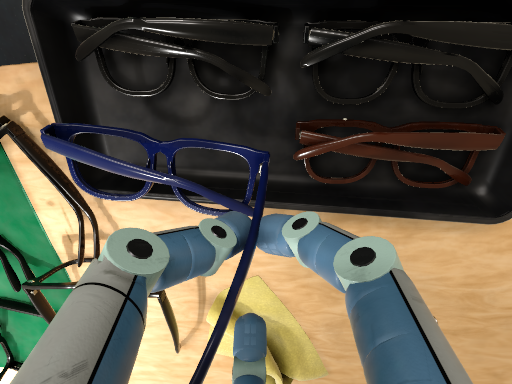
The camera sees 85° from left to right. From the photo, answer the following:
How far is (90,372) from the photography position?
4.9 cm

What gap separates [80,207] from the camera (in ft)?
0.856

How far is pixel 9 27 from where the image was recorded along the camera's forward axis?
930 millimetres

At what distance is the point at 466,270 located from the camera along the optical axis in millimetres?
262

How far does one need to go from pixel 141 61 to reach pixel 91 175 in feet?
0.346

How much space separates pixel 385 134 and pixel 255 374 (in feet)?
0.518

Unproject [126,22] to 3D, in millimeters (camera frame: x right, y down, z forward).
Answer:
(-78, -103, 170)

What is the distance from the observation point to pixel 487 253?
0.827 ft

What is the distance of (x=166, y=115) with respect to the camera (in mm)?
227

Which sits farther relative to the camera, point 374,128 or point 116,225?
point 116,225

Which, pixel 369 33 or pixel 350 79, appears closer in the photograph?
pixel 369 33

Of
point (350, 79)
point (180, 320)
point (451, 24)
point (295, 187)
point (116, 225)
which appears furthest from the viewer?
point (180, 320)

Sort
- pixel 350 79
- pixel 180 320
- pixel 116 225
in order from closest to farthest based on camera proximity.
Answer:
pixel 350 79 → pixel 116 225 → pixel 180 320

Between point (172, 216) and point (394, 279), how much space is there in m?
0.235

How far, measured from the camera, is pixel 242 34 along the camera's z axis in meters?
0.173

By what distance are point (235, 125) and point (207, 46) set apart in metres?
0.059

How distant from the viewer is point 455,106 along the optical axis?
0.635 feet

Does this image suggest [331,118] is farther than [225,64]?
Yes

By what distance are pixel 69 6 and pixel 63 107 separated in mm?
69

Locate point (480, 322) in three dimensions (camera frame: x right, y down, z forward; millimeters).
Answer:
(230, 134, 288)

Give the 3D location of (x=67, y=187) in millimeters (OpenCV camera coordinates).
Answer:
(-169, -4, 251)

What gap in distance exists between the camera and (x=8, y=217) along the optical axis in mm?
296

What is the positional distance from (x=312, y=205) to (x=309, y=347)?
207 mm
